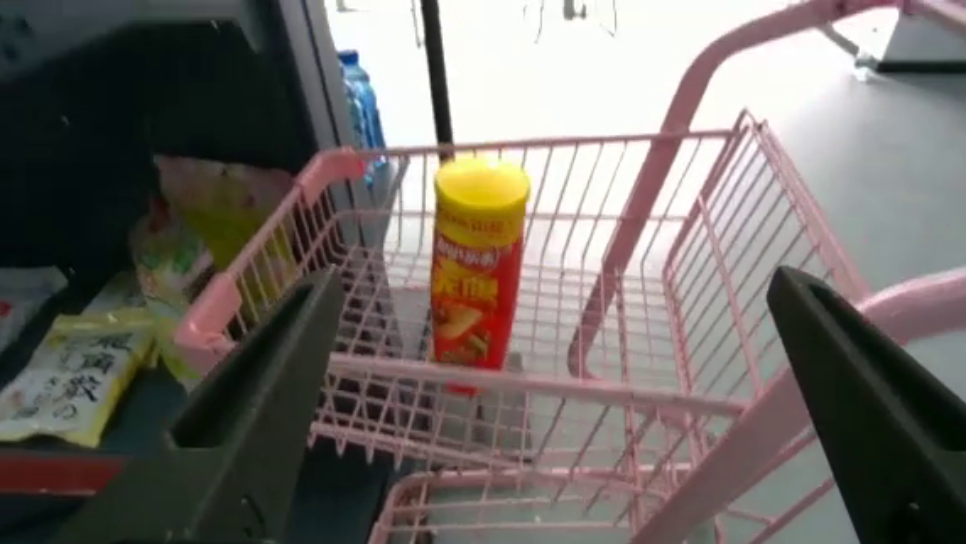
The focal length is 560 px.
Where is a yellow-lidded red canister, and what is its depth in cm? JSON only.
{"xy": [483, 186], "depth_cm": 36.8}
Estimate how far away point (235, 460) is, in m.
0.08
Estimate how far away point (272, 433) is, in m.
0.09
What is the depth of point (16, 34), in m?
0.28
